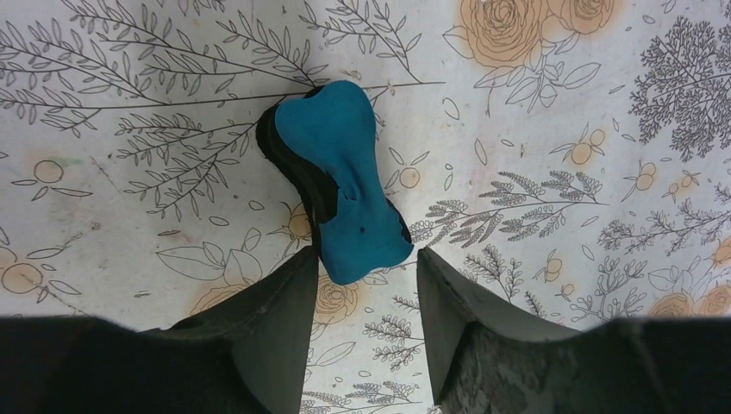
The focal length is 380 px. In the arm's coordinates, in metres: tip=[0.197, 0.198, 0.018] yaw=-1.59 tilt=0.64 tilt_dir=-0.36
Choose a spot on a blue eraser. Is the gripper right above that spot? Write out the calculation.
Blue eraser: at (340, 177)
Going straight down, the gripper lands at: (366, 254)
Offset right in the picture ~ -0.011 m
Offset up in the picture ~ 0.034 m
Picture right, in the arm's axes = (cos(yaw), sin(yaw)) = (cos(-1.59), sin(-1.59)) = (-0.019, -1.000)
Picture up, in the arm's axes = (-sin(yaw), cos(yaw)) = (1.000, -0.019)
Move = offset right * picture right + offset up * picture up = -0.011 * (-0.019, -1.000) + 0.034 * (1.000, -0.019) = (0.034, 0.010) m
Target = tip + move = (0.197, 0.198) + (0.034, 0.010) = (0.231, 0.208) m
Length of the move = sqrt(0.034**2 + 0.010**2) = 0.035 m
Lined up (within 0.02 m)? 0.035 >= 0.02, so no
